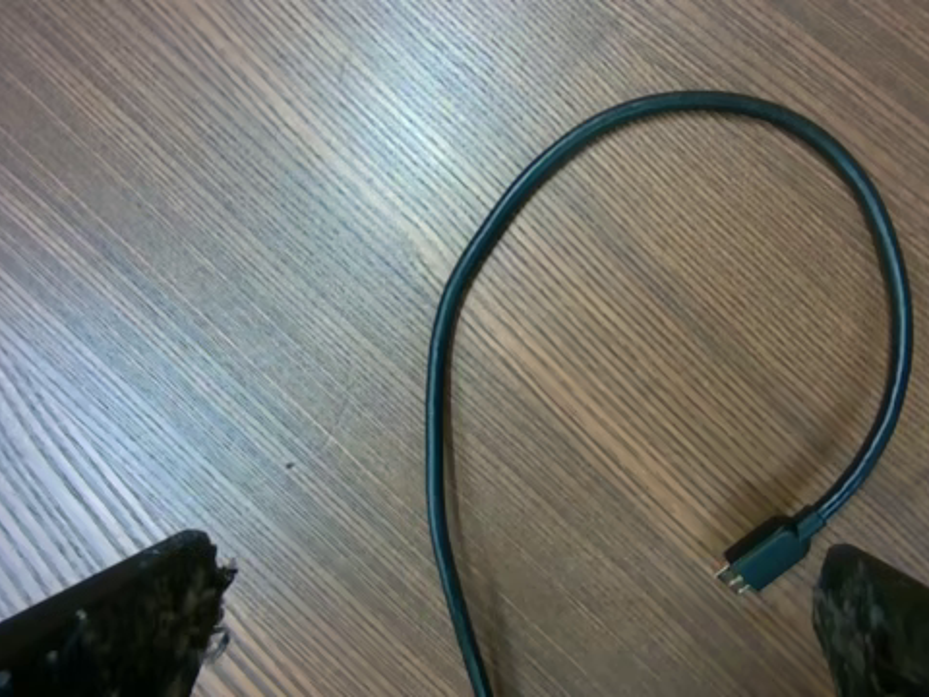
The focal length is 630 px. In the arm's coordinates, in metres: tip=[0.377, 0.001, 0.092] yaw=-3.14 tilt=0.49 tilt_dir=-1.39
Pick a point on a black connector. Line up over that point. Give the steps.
Black connector: at (771, 548)
Going straight down, the gripper lands at: (553, 467)
Error right in the image ~ 0.065 m
Error up in the image ~ -0.022 m
Image right, in the arm's axes = (cos(yaw), sin(yaw)) = (cos(-3.14), sin(-3.14)) = (-1.000, -0.002)
Image up, in the arm's axes = (-sin(yaw), cos(yaw)) = (0.002, -1.000)
Move = error right * image right + error up * image up = 0.065 * (-1.000, -0.002) + (-0.022) * (0.002, -1.000) = (-0.065, 0.022) m
Target = tip + move = (0.377, 0.001) + (-0.065, 0.022) = (0.312, 0.023) m
Distance to move = sqrt((-0.065)**2 + 0.022**2) = 0.069 m
Already lined up (within 0.02 m)? 0.069 >= 0.02, so no
